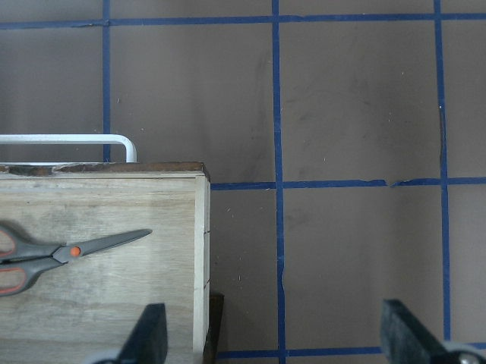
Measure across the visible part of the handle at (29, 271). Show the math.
Actual size ≈ 2.7 cm
Opposite edges: (28, 261), (32, 285)
Apparent size = sqrt((32 - 28)^2 + (285 - 261)^2) = 24 px
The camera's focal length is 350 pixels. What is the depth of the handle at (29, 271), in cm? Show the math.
Distance from the camera = focal length * actual size / apparent size = 350 * 2.7 / 24 = 39.4 cm
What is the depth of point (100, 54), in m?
0.501
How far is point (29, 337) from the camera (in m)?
0.369
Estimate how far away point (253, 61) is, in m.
0.504
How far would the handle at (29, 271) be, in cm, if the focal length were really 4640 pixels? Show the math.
Distance from the camera = focal length * actual size / apparent size = 4640 * 2.7 / 24 = 522.0 cm
